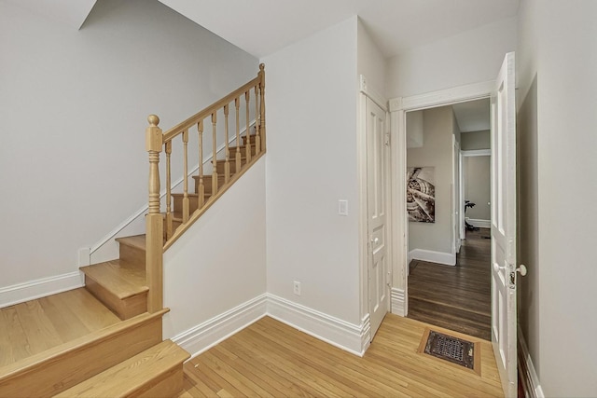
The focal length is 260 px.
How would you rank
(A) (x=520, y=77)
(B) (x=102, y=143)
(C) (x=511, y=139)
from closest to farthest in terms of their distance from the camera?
(C) (x=511, y=139)
(A) (x=520, y=77)
(B) (x=102, y=143)

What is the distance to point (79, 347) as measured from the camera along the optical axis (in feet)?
5.03

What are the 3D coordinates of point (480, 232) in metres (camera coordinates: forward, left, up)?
(7.74, -5.37, -0.99)

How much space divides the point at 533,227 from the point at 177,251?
245cm

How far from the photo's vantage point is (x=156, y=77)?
2.93 meters

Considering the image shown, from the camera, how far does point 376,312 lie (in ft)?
7.98

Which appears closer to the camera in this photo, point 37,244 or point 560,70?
point 560,70

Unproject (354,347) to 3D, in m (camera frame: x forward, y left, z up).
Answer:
(2.12, -0.46, -1.20)

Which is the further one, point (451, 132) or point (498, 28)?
point (451, 132)

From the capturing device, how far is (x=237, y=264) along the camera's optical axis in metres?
2.47

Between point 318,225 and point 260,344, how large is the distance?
1131 millimetres

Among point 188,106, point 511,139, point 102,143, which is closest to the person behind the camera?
point 511,139

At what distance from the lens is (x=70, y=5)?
206cm

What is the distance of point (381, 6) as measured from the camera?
194cm

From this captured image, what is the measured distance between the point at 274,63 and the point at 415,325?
2.90m

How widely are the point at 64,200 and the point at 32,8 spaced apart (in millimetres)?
1564

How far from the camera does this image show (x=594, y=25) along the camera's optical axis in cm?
84

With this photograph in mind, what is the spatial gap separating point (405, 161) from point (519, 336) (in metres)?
1.71

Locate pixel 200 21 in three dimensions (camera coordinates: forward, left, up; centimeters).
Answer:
(215, 80, 145)

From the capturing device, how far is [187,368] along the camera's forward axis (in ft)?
6.40

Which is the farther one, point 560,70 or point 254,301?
point 254,301

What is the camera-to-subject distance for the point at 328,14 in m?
2.03

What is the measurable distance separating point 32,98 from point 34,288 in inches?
61.6
